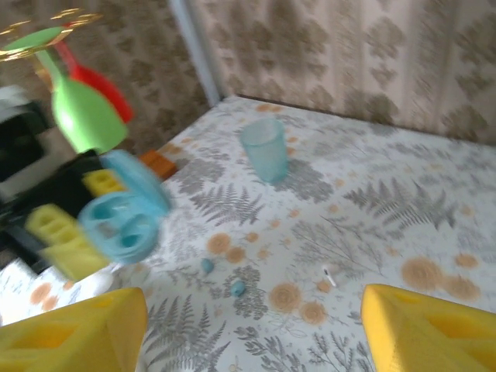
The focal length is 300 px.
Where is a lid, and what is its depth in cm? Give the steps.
Position in the image: (140, 180)
Edges: (109, 151), (170, 209)
Size in the image = √((170 − 109)² + (209 − 151)²) = 84 px
Physical size ≈ 5.6 cm
Distance from the camera = focal length × physical size / size in the image = 300 × 5.6 / 84 = 20.0 cm
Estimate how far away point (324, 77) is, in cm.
64.2
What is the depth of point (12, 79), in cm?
58.2
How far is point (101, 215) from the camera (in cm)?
20.6
